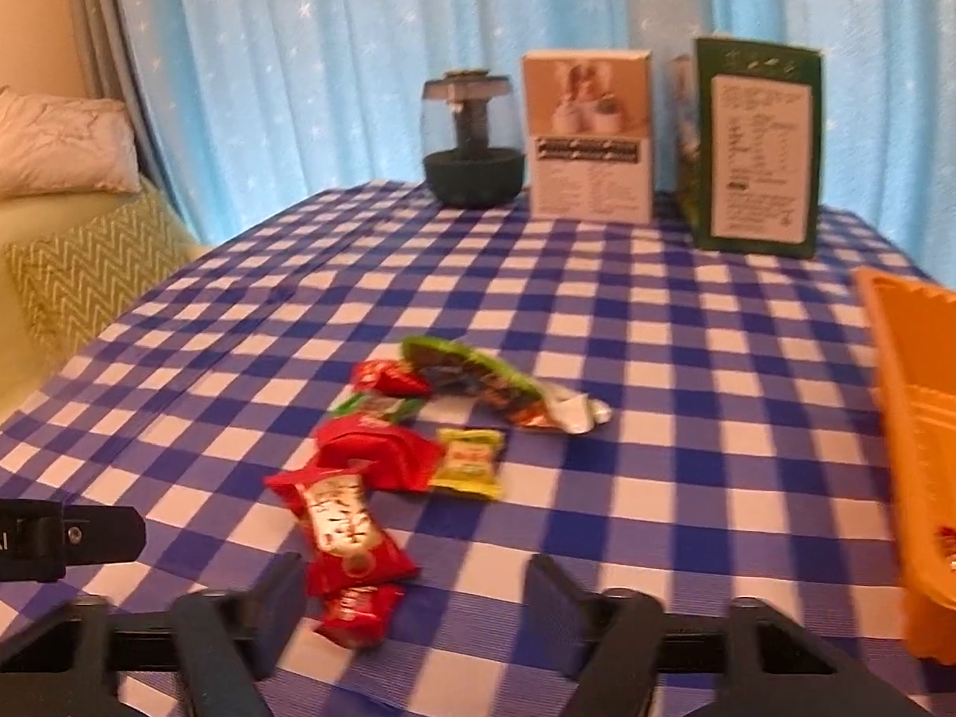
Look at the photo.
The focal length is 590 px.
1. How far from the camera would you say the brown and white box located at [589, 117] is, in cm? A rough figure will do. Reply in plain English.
The picture puts the brown and white box located at [589, 117] at a depth of 52 cm.
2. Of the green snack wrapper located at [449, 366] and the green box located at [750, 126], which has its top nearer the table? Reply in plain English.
Of the green snack wrapper located at [449, 366] and the green box located at [750, 126], the green snack wrapper is less tall.
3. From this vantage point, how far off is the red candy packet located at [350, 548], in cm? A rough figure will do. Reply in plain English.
Seen from the camera, the red candy packet located at [350, 548] lies at a depth of 22 cm.
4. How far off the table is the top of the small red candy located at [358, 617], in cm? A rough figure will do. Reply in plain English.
Measured up from the table, the highest point of the small red candy located at [358, 617] is at 2 cm.
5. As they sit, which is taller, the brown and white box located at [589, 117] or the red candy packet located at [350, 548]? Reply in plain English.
The one that's taller is the brown and white box.
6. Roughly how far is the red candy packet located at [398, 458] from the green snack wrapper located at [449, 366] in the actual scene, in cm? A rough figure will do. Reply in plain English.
The direct distance between the red candy packet located at [398, 458] and the green snack wrapper located at [449, 366] works out to 7 cm.
